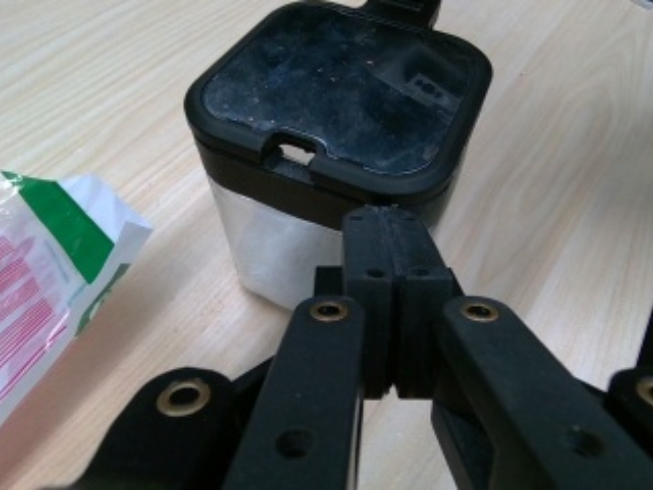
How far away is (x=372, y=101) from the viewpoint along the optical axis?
0.382ft

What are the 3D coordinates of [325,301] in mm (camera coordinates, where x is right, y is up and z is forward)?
(0, -10, 76)

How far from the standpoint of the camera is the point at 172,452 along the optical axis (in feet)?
0.165

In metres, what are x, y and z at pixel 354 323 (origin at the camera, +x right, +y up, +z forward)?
(0.004, -0.012, 0.069)

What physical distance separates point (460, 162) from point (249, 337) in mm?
105

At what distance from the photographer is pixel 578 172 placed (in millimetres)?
225

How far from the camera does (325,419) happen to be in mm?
52

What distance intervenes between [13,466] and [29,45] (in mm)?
255

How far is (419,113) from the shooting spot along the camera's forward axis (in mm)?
114

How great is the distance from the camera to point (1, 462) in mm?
149

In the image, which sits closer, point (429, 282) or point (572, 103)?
point (429, 282)

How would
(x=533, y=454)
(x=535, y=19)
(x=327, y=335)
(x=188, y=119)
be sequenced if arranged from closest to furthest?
(x=533, y=454), (x=327, y=335), (x=188, y=119), (x=535, y=19)

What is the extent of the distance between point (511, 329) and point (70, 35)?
334mm

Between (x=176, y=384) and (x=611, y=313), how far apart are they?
0.182m

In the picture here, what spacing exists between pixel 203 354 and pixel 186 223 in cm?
6.5

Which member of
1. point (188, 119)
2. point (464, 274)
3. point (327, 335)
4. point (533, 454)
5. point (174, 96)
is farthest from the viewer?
point (174, 96)

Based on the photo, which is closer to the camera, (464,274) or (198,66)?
(464,274)

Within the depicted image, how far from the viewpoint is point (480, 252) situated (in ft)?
0.642

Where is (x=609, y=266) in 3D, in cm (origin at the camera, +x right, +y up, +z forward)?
(12.7, -1.0, 19.2)

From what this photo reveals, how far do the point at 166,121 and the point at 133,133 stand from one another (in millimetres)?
18

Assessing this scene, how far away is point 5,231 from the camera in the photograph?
0.484 feet

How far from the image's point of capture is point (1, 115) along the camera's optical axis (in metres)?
0.248

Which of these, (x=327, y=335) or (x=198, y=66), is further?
(x=198, y=66)
